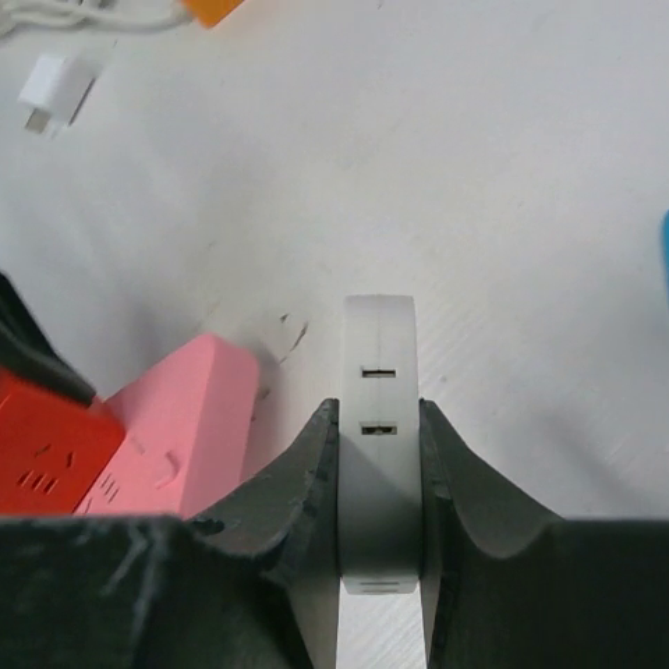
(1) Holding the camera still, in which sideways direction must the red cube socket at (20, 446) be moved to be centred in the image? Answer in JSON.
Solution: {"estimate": "right"}
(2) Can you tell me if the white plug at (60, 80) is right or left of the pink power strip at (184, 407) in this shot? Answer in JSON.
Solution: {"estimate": "left"}
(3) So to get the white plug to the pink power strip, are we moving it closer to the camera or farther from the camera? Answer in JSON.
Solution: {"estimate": "closer"}
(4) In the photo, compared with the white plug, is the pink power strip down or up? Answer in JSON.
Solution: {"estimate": "down"}
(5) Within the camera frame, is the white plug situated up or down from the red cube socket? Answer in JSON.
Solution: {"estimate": "up"}
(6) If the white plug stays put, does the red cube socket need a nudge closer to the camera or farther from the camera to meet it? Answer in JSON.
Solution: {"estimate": "farther"}
